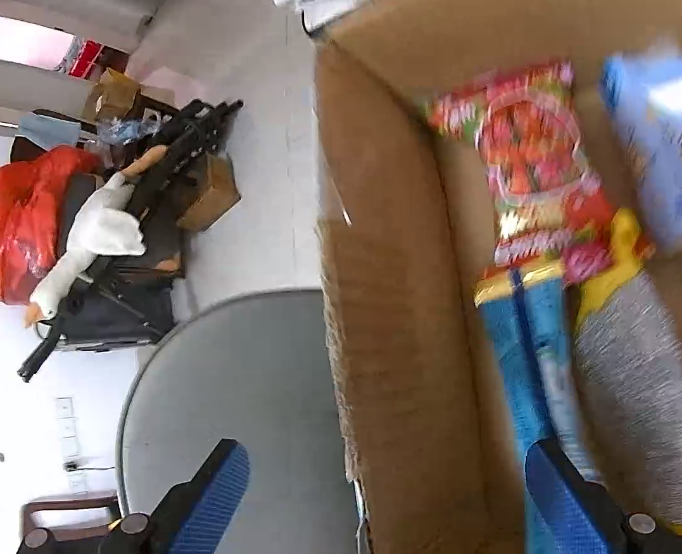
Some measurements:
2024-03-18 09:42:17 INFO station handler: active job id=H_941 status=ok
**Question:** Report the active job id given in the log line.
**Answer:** The active job id is H_941.

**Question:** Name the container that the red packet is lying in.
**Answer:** A cardboard box.

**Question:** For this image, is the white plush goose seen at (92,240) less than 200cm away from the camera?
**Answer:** Yes.

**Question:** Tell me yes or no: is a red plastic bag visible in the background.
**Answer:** Yes, a red plastic bag is visible in the background.

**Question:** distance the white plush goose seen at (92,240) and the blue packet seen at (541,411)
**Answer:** 129.1cm.

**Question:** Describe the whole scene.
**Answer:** An open cardboard box holding several colourful packets fills the right side of the view, with a grey rounded surface beside it. In the background, a white plush bird and a red plastic bag rest among dark items on a pale floor. The black and blue fingers of a gripper show at the bottom edge.

